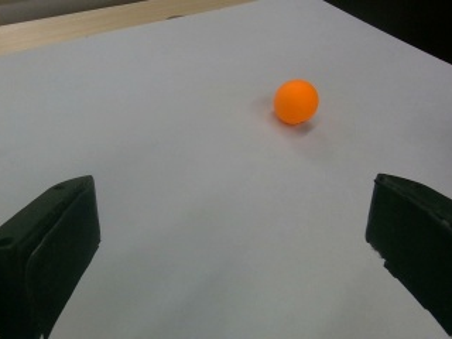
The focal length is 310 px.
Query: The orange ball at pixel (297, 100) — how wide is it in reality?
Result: I'd estimate 3.9 centimetres.
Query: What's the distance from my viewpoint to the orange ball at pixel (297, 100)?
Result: It's roughly 26.6 centimetres from the lens.
